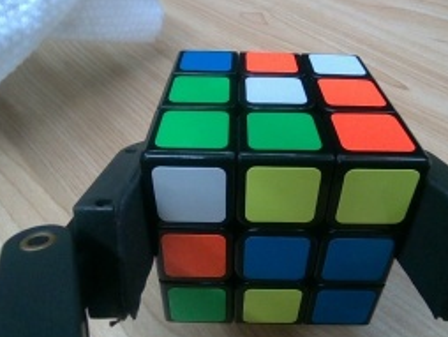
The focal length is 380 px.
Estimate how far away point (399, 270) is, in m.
0.13
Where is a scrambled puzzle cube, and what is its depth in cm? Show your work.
Location: (281, 193)
Endpoints: (143, 185), (420, 189)
Span in pixels = √((420 − 143)² + (189 − 185)²) = 277 px
Real span ≈ 5.1 cm
Distance from the camera = focal length × real span / span in pixels = 380 × 5.1 / 277 = 7.0 cm
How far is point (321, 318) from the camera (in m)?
0.10
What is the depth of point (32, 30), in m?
0.14
